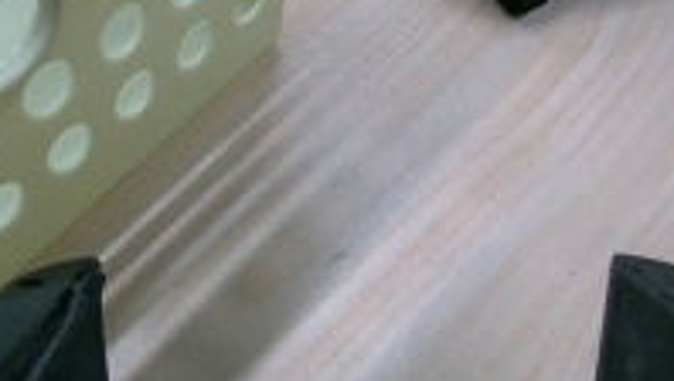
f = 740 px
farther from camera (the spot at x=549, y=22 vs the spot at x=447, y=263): the spot at x=549, y=22
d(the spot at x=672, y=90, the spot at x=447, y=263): 3 inches
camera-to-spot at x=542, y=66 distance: 7 inches
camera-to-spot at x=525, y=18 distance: 7 inches
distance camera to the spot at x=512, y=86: 7 inches
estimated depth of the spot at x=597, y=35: 7 inches
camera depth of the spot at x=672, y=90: 7 inches
